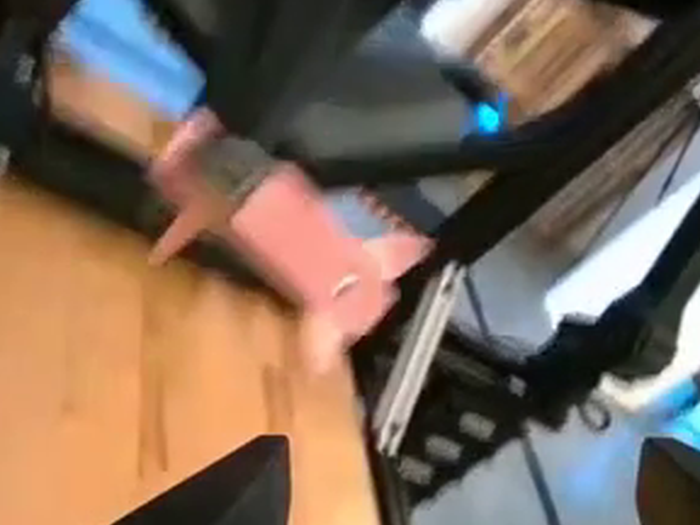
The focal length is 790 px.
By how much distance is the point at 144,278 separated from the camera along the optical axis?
54.5cm

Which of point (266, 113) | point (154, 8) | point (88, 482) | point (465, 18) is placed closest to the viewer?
point (266, 113)

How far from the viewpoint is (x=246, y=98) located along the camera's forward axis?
0.150m

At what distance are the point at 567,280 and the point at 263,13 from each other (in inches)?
149.76

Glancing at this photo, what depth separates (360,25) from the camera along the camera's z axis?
0.177 meters

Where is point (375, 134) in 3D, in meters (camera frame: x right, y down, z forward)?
(0.028, -0.130, 0.830)

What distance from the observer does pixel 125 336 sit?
0.496m

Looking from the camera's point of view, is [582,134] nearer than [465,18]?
Yes

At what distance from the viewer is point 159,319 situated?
52.8cm

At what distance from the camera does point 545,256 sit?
4.154 metres

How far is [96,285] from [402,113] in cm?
50.6

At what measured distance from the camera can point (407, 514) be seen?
0.565 meters

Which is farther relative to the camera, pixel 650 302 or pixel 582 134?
pixel 650 302

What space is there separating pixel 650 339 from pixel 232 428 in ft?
1.380

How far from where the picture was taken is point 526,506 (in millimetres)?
2374

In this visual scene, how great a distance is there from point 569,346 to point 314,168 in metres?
0.358

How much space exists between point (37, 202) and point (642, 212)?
364.8 cm

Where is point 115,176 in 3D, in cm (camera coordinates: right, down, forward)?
(-16.2, -5.8, 56.2)

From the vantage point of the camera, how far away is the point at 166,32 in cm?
74.4

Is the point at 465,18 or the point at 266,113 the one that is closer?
the point at 266,113

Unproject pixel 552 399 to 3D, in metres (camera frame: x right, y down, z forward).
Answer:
(0.208, 0.141, 0.787)

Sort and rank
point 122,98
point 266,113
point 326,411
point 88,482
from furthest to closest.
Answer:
point 122,98
point 326,411
point 88,482
point 266,113

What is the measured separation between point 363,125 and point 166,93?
198 mm
